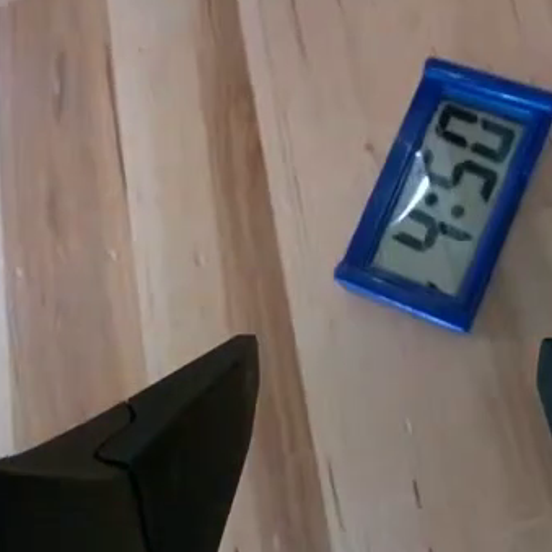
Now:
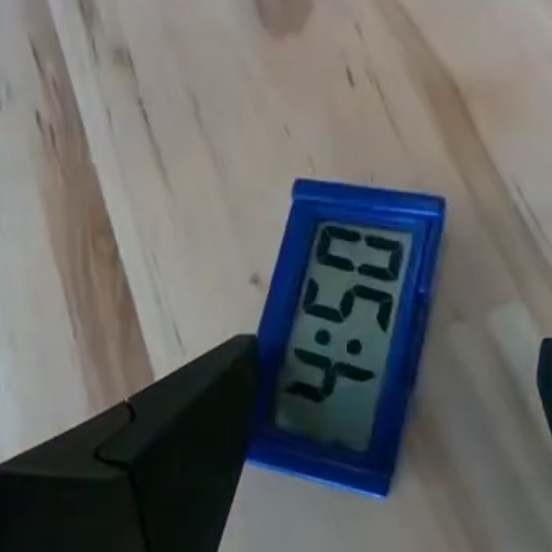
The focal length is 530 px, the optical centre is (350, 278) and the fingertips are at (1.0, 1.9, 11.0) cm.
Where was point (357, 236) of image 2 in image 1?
[474, 118]
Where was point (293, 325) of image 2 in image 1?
[404, 188]
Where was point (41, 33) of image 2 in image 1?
out of view
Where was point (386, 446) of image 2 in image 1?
[472, 296]
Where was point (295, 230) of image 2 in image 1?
[420, 103]
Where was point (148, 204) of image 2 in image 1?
[285, 71]
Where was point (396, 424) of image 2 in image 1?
[482, 281]
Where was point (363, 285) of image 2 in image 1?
[474, 161]
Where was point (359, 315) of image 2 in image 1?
[465, 185]
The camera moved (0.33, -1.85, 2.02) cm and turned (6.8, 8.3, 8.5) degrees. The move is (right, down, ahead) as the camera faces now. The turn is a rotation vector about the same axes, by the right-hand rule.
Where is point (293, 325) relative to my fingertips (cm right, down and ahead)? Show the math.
Same point in image 1: (404, 188)
Lens distortion: small
With the camera's turn undone = (404, 188) rotated by (-6.8, -8.3, -8.5) degrees = (318, 251)
Disparity in y = 251 - 325 = -74 px
Pixels from centre = 251 - 278 = -27 px
Depth = (focal length * move down - pixels from centre * move ahead) / disparity = (530 * (-1.85) - (-27) * 2.02) / (-74) = (-980.5 - (-54.54)) / (-74) = -925.96 / (-74) = 12.5 cm
Right of the camera = (x - centre x) * depth / focal length = (293 - 350) * 12.5 / 530 = -1.3 cm
Down from the camera = (y - centre y) * depth / focal length = (325 - 278) * 12.5 / 530 = 1.1 cm
Offset = (right, down, depth) - fingertips = (-1.3, 1.1, 12.5) - (1.0, 1.9, 11.0) = (-2.3, -0.8, 1.5) cm
Is that point where the fingertips would close? no
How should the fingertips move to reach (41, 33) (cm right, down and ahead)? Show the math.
Same point in image 1: out of view, so can't triangulate
Depth by eye: about 15.6 cm
Right of the camera = (x - centre x) * depth / focal length = (41 - 350) * 15.6 / 530 = -9.1 cm
Down from the camera = (y - centre y) * depth / focal length = (33 - 278) * 15.6 / 530 = -7.2 cm
Offset = (right, down, depth) - fingertips = (-9.1, -7.2, 15.6) - (1.0, 1.9, 11.0) = (-10.1, -9.1, 4.6) cm
Is that point where the fingertips would close? no
